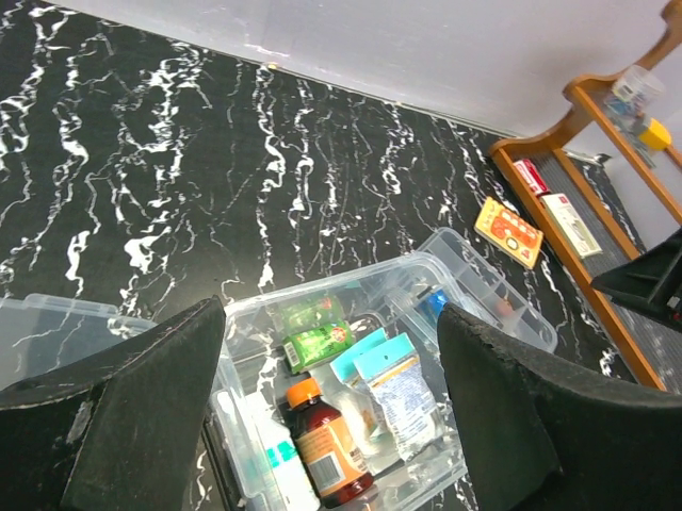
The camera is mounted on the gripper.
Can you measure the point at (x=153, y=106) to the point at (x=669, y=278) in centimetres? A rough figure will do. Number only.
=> 56
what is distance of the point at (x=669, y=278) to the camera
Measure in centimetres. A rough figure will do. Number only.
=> 35
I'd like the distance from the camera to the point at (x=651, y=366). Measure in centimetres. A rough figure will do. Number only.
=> 57
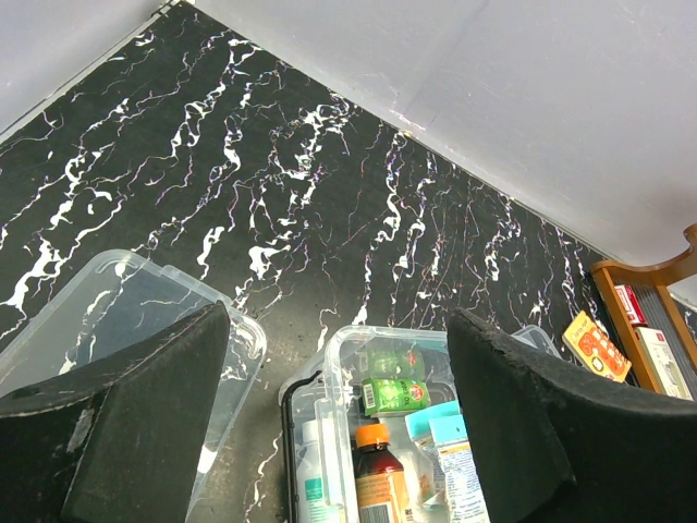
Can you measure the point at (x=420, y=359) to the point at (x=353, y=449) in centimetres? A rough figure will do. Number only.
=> 10
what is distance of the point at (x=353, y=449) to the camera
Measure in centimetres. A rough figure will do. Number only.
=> 38
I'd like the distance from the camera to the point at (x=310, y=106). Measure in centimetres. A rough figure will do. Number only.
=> 62
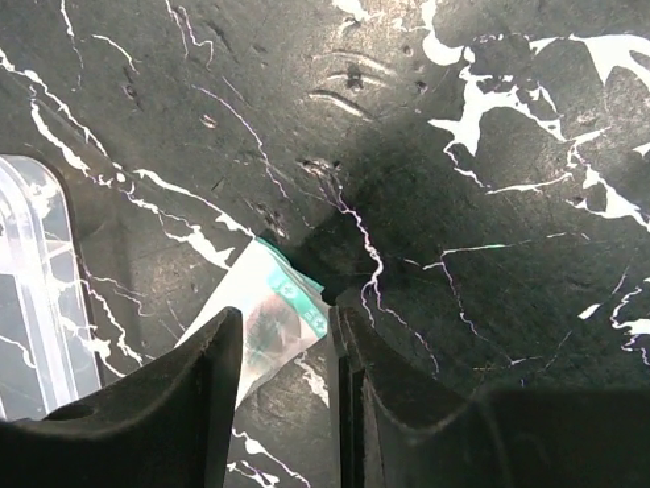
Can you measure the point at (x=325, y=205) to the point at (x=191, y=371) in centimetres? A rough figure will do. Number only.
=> 7
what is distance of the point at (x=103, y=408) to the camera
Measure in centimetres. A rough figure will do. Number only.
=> 7
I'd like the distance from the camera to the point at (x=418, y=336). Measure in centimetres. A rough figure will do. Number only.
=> 16
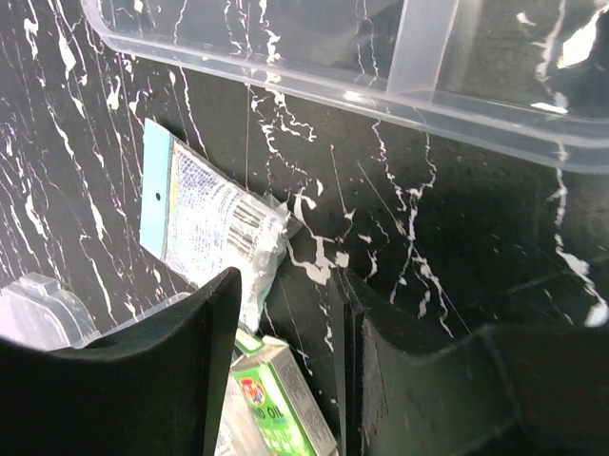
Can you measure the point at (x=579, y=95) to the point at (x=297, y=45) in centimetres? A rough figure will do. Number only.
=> 9
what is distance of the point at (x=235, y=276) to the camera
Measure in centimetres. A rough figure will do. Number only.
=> 14
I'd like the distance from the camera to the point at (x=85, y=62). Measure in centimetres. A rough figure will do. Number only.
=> 21
